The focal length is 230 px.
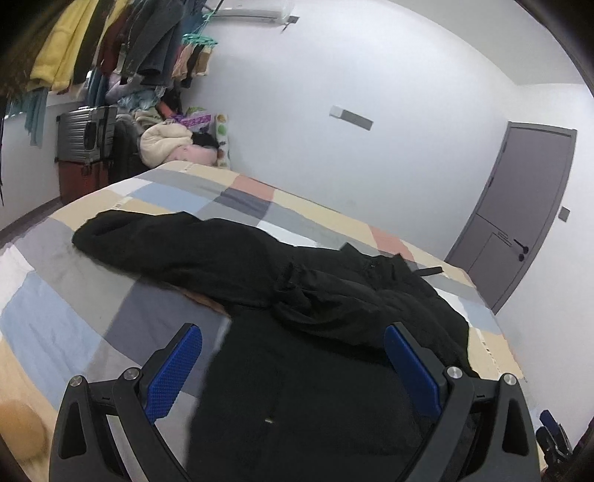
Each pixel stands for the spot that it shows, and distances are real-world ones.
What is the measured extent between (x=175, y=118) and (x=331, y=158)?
4.373 ft

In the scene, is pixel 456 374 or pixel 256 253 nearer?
pixel 456 374

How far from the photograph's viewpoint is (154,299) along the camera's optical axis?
337 mm

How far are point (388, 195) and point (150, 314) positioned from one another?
6.231ft

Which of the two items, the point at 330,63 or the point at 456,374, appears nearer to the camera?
the point at 456,374

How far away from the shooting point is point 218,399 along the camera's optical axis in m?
0.212

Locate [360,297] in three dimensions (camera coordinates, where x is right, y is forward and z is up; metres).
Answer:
(0.113, 0.374, -0.067)

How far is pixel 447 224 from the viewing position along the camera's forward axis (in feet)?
5.820

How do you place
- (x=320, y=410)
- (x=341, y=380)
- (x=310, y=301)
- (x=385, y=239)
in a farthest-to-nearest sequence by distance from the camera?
(x=385, y=239) > (x=310, y=301) > (x=341, y=380) > (x=320, y=410)

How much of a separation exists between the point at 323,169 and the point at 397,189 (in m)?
0.643

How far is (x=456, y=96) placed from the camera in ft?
3.920

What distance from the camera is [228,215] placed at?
0.678 m

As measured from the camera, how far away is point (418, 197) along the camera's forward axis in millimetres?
1725

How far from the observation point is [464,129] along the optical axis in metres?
1.323

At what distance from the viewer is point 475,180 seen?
1.508 m

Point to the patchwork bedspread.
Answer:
[67,326]

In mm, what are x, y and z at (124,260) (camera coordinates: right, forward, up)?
(-312, 338, -4)

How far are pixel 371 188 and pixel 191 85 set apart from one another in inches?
74.25
